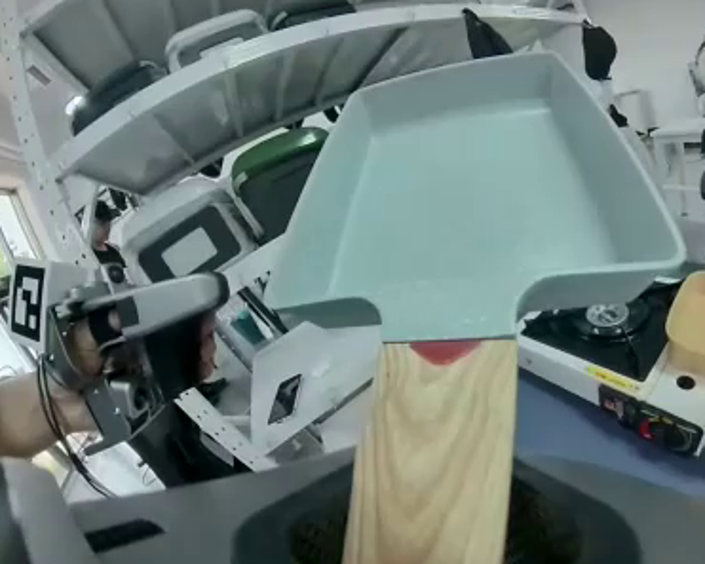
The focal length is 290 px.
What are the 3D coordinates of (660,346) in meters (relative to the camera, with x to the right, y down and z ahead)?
(0.384, 0.079, 0.222)

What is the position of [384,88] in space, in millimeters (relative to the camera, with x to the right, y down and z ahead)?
(17, -150, 204)

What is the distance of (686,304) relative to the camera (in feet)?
0.678

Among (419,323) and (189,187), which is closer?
(419,323)

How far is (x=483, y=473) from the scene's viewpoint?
6.1 cm

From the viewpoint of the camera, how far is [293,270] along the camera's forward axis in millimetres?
151

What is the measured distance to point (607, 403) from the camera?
0.246 m

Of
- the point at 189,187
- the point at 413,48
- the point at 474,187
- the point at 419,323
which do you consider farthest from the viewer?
the point at 413,48

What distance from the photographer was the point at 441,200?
0.162 metres

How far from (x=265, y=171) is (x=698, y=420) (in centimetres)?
91.3

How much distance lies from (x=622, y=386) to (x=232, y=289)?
2.310 ft

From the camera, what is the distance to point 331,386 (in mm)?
736

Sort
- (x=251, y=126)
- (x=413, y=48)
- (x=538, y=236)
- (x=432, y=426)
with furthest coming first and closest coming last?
(x=251, y=126) > (x=413, y=48) > (x=538, y=236) > (x=432, y=426)

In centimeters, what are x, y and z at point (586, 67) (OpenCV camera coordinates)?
(97.1, -104.7, 86.8)

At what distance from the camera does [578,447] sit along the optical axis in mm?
258

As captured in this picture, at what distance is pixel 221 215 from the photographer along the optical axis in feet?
2.441

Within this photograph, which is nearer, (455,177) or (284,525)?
(284,525)

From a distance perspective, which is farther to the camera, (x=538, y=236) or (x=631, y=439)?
(x=631, y=439)

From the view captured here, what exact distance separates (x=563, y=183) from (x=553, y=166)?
1.5cm

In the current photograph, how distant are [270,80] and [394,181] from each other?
0.816 metres

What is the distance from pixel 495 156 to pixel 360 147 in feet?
0.312

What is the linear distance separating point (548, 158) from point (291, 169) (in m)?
0.690

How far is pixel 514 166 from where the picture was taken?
0.152 m
